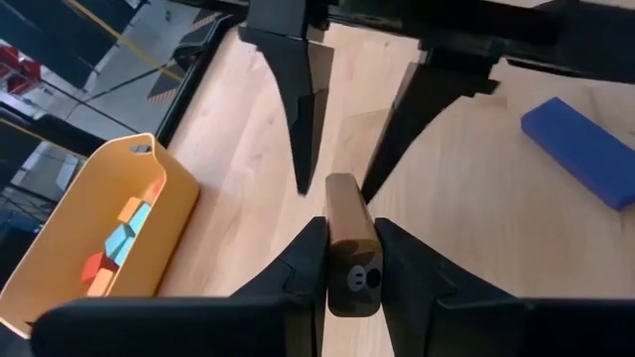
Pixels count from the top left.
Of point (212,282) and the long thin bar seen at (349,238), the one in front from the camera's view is the long thin bar seen at (349,238).
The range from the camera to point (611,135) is 19 cm.
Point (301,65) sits 12 cm from the camera.
